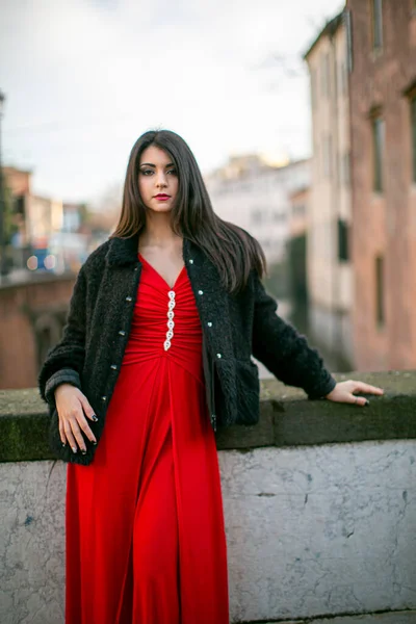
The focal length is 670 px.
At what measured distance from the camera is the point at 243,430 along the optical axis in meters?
2.79

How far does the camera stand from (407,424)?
9.38 ft

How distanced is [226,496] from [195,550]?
1.57ft

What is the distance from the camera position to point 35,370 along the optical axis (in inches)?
898

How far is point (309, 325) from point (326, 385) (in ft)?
111

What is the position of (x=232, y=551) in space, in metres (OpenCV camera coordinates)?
(0.10, 1.03, 2.88)

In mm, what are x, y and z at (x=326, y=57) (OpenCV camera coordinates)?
(1921, -4138, 10961)

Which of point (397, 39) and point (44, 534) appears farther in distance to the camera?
point (397, 39)

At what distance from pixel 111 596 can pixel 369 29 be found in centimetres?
816

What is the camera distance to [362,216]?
16516 mm

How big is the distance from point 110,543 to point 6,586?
68 centimetres

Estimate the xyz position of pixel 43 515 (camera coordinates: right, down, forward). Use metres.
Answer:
(-0.69, 0.85, 2.80)

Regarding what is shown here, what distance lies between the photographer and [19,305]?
21859 mm

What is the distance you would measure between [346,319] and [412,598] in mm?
24351

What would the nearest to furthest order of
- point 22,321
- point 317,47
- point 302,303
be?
point 317,47, point 22,321, point 302,303

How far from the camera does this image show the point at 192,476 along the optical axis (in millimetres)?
2443

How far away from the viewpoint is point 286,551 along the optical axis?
289cm

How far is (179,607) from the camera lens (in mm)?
2410

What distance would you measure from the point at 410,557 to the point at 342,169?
24.4 metres

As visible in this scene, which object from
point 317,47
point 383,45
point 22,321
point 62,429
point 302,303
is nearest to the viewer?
point 62,429

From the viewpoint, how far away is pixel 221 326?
252 cm

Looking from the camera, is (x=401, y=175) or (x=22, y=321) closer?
(x=401, y=175)

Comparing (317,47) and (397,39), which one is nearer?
(317,47)
